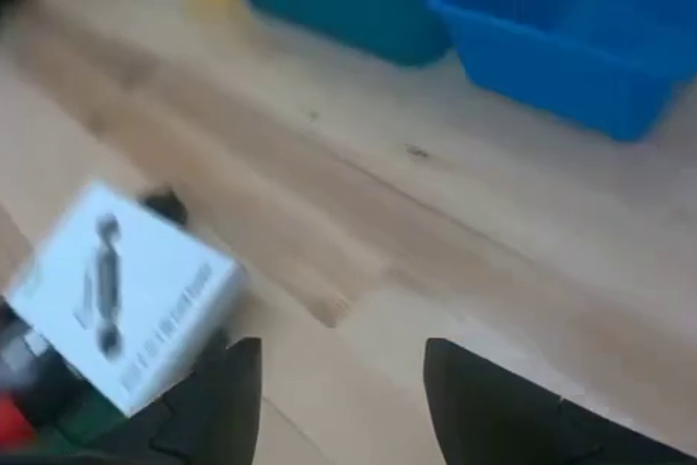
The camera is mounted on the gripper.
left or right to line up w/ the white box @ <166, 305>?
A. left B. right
A

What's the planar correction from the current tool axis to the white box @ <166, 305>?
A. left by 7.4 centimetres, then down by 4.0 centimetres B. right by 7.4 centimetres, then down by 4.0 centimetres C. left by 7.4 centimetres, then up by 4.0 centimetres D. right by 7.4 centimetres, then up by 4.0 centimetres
A

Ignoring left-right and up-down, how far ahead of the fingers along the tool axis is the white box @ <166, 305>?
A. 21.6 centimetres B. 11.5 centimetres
B

